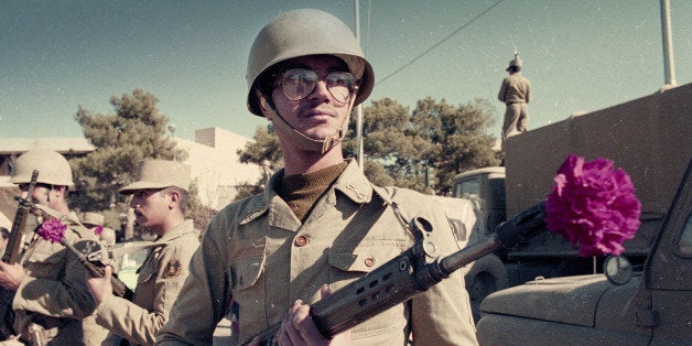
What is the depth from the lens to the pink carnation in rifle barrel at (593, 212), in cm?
91.9
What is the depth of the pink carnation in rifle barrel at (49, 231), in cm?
341.2
